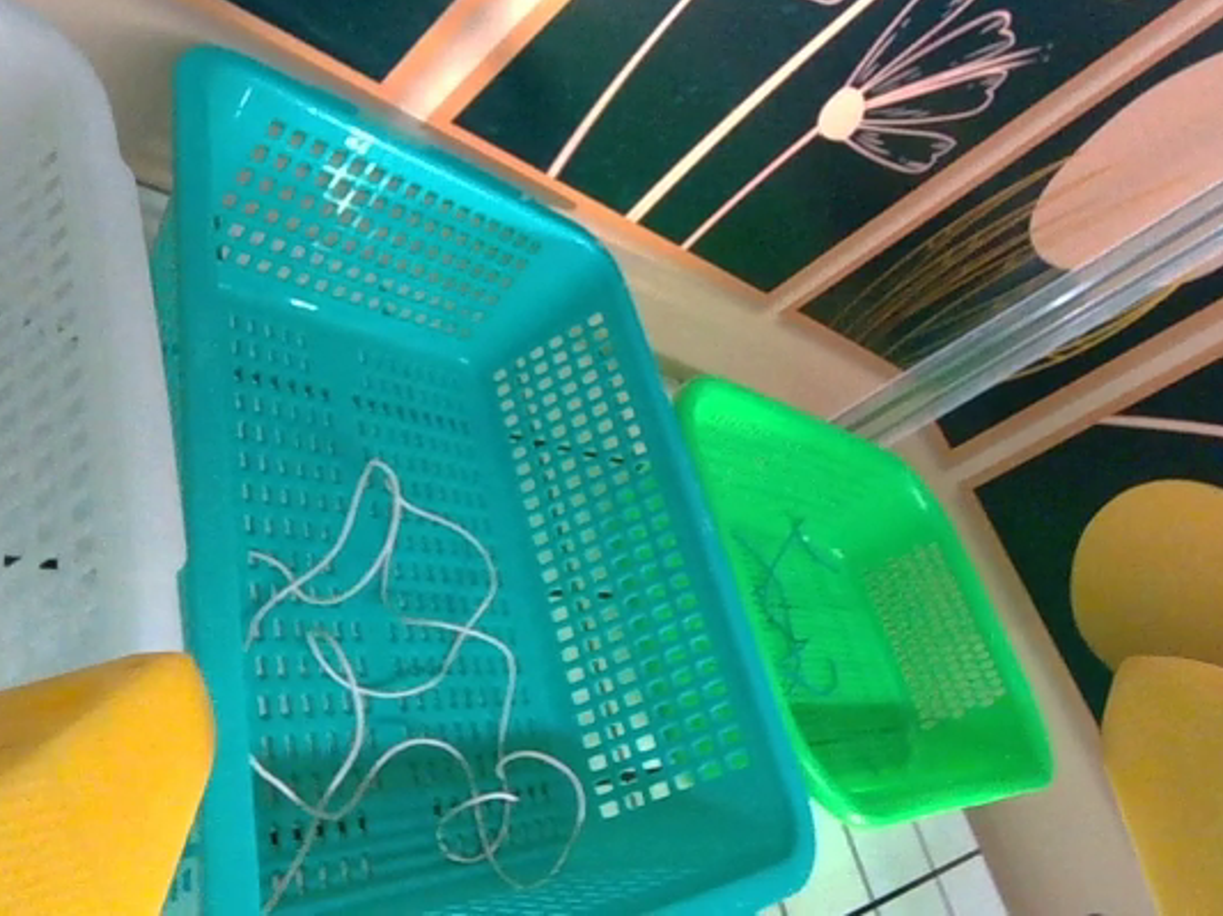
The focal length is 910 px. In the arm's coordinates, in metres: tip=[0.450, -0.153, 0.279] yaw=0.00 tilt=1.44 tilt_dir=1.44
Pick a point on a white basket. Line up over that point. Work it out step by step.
White basket: pixel (44, 503)
Where the gripper would land: below the image
Error right in the image ~ -0.047 m
Error up in the image ~ 0.116 m
Image right, in the arm's axes = (cos(yaw), sin(yaw)) = (cos(0.00), sin(0.00)) = (1.000, 0.000)
Image up, in the arm's axes = (-sin(yaw), cos(yaw)) = (0.000, 1.000)
Move = error right * image right + error up * image up = -0.047 * (1.000, 0.000) + 0.116 * (0.000, 1.000) = (-0.047, 0.116) m
Target = tip + move = (0.450, -0.153) + (-0.047, 0.116) = (0.403, -0.037) m
Length of the move = sqrt((-0.047)**2 + 0.116**2) = 0.125 m
Lined up before the move (within 0.02 m)? 0.125 >= 0.02, so no
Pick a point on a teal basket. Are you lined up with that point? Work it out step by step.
Teal basket: pixel (365, 297)
Where the gripper would land: below the image
Error right in the image ~ 0.023 m
Error up in the image ~ 0.350 m
Image right, in the arm's axes = (cos(yaw), sin(yaw)) = (cos(0.00), sin(0.00)) = (1.000, 0.000)
Image up, in the arm's axes = (-sin(yaw), cos(yaw)) = (0.000, 1.000)
Move = error right * image right + error up * image up = 0.023 * (1.000, 0.000) + 0.350 * (0.000, 1.000) = (0.023, 0.350) m
Target = tip + move = (0.450, -0.153) + (0.023, 0.350) = (0.473, 0.197) m
Length of the move = sqrt(0.023**2 + 0.350**2) = 0.351 m
Lined up (within 0.02 m)? 0.351 >= 0.02, so no
